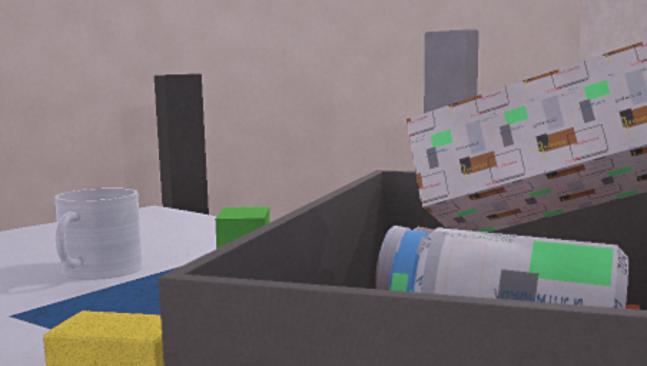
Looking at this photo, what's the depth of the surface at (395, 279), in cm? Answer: about 45.1 centimeters
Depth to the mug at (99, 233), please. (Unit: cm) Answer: about 81.4 centimeters
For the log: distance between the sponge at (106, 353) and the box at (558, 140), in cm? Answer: about 32.9 centimeters
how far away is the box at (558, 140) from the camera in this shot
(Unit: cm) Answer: about 50.1 centimeters
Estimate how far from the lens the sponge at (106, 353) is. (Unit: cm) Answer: about 51.7 centimeters
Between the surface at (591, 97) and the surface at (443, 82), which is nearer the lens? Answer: the surface at (591, 97)
